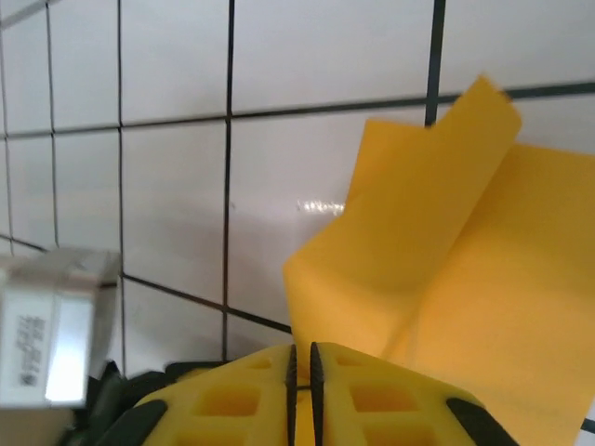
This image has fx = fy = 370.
<question>Pick the nearer of the point at [341, 293] and the paper at [446, 251].</question>
<answer>the paper at [446, 251]</answer>
<question>what is distance of the point at [217, 101] to the camera</question>
<answer>18.8 cm</answer>
<question>how far between the paper at [446, 251] and the point at [370, 91]</question>
<answer>6.7 cm</answer>
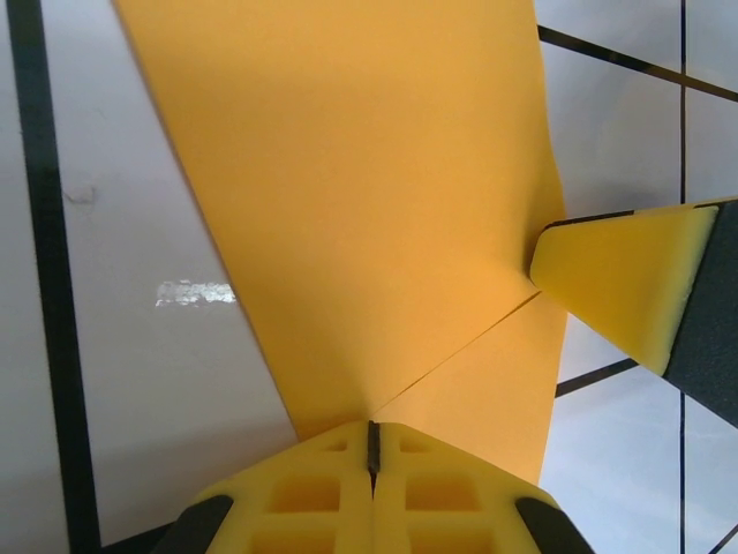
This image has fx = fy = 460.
<question>Pick the nearer of the point at [676, 50] and the paper at [369, 196].</question>
<answer>the paper at [369, 196]</answer>
<question>what is distance of the point at [645, 180] to the camera</question>
<answer>15.6 cm</answer>
<question>how far between the paper at [369, 196] and the point at [205, 266]</question>
<answer>3.6 cm</answer>
